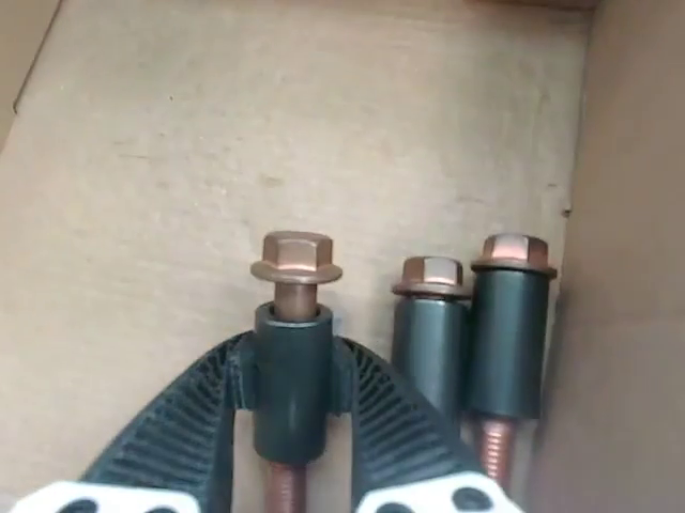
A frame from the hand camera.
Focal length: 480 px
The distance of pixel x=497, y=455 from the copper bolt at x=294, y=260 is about 7.1 centimeters.
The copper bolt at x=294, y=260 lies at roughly 10.8 centimeters from the camera.
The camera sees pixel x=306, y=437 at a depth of 11.3 centimeters.
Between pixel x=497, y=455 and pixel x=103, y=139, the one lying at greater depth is pixel x=103, y=139.
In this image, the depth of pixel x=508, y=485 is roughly 12.4 centimeters.
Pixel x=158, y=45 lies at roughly 17.5 centimeters from the camera.
